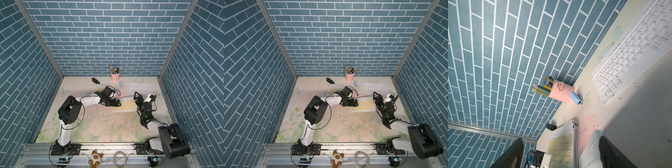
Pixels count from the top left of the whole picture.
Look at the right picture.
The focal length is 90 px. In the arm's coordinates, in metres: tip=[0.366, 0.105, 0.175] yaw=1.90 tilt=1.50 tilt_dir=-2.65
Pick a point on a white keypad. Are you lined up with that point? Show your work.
White keypad: pixel (641, 47)
Going straight down, the gripper lands at: (664, 166)
Offset right in the image ≈ 0.110 m (measured in the arm's xy plane; from this camera angle, the point appears left of the landing spot)
Offset up in the image ≈ 0.183 m
Image right, in the arm's axes = (cos(yaw), sin(yaw)) = (cos(1.90), sin(1.90)) = (-0.323, 0.946)
Image up, in the arm's axes = (-sin(yaw), cos(yaw)) = (-0.946, -0.323)
Move = offset right × image right + offset up × image up = 0.110 × (-0.323, 0.946) + 0.183 × (-0.946, -0.323) = (-0.209, 0.045) m
New position = tip + move = (0.366, 0.105) + (-0.209, 0.045) = (0.157, 0.150) m
Length of the move = √((-0.209)² + 0.045²) = 0.214 m
Lined up (within 0.02 m)? 0.214 ≥ 0.02, so no
